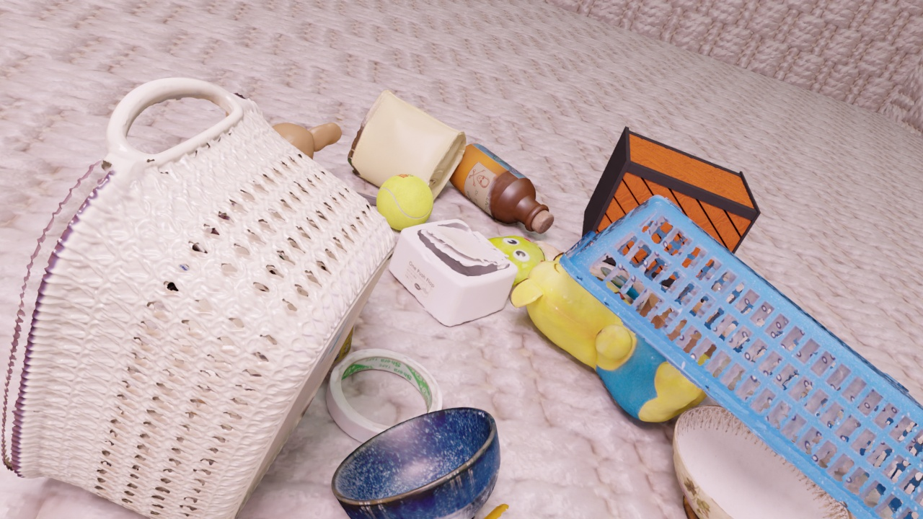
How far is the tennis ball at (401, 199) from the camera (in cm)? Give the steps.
Opposite edges: (375, 202), (433, 202)
Real size ≈ 6.6 cm
Size in pixels = 433 - 375 = 58 px
Focal length ≈ 660 px
Depth = focal length * real size / size in pixels = 660 * 6.6 / 58 = 75.1 cm
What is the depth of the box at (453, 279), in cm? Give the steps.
Opposite edges: (404, 228), (498, 310)
Real size ≈ 12.8 cm
Size in pixels = sqrt((498 - 404)^2 + (310 - 228)^2) = 125 px
Depth = focal length * real size / size in pixels = 660 * 12.8 / 125 = 67.6 cm
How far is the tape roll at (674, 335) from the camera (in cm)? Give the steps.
Opposite edges: (649, 295), (715, 349)
Real size ≈ 10.0 cm
Size in pixels = sqrt((715 - 649)^2 + (349 - 295)^2) = 85 px
Depth = focal length * real size / size in pixels = 660 * 10.0 / 85 = 77.6 cm
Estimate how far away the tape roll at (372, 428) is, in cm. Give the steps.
Opposite edges: (329, 413), (428, 371)
Real size ≈ 8.7 cm
Size in pixels = sqrt((428 - 329)^2 + (413 - 371)^2) = 108 px
Depth = focal length * real size / size in pixels = 660 * 8.7 / 108 = 53.2 cm
